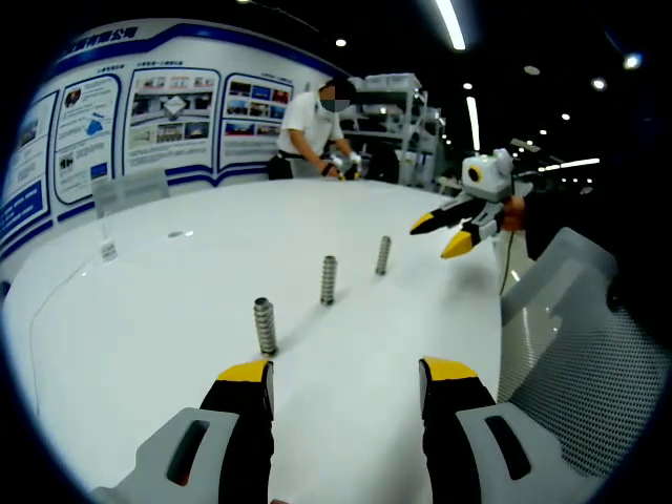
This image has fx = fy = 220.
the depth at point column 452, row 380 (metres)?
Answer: approximately 0.078 m
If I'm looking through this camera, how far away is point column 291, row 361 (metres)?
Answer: approximately 0.175 m
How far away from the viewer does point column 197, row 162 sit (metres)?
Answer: approximately 1.659 m
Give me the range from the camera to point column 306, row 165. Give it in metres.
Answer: approximately 1.427 m
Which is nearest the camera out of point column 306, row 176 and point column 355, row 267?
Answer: point column 355, row 267
